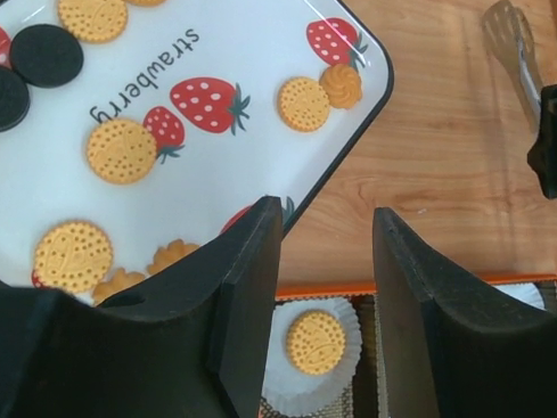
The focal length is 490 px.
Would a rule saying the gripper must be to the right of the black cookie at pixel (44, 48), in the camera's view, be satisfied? yes
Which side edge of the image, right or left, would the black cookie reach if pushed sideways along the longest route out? right
